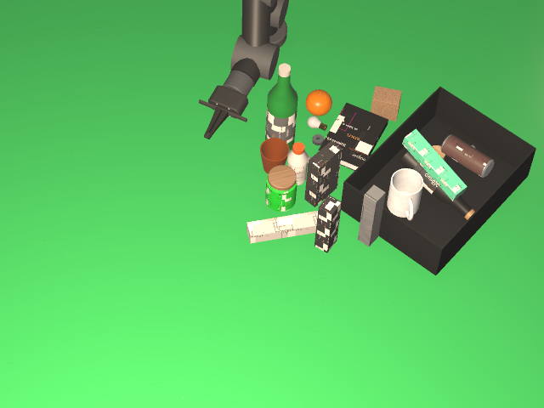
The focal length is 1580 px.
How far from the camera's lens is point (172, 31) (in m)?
4.28

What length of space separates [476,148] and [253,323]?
0.78 metres

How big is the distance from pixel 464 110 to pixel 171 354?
997mm

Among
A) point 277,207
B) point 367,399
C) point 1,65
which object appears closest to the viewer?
point 367,399

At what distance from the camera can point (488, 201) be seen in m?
3.86

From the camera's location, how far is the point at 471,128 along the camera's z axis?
4.07 meters

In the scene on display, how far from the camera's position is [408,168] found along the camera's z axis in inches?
154.26

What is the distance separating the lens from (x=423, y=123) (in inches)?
161.55

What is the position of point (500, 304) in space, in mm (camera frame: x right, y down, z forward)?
(554, 245, 3825)

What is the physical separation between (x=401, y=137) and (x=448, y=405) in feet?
2.41

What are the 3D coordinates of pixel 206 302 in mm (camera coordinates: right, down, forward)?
(-157, 237, 3798)

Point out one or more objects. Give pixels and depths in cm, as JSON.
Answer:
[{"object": "jar", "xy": [280, 188], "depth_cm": 386.7}]

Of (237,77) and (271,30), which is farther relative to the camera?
(271,30)

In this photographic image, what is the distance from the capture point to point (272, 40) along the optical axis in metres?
4.22

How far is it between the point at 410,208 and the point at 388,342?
346mm

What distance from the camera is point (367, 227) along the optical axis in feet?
12.61

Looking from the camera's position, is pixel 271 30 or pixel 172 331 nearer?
pixel 172 331

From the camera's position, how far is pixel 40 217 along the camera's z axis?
3918 mm
